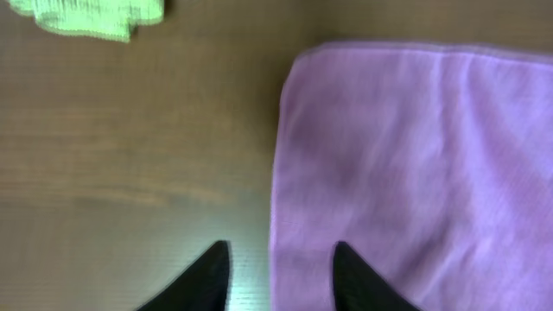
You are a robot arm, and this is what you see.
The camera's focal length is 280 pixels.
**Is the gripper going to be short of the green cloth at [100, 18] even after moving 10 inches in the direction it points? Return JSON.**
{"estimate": false}

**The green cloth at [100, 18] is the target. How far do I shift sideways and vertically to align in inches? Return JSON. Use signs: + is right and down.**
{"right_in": -5.6, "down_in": -2.9}

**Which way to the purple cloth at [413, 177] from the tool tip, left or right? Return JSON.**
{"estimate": "right"}

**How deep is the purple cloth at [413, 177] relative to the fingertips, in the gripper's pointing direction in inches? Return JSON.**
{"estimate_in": 5.6}

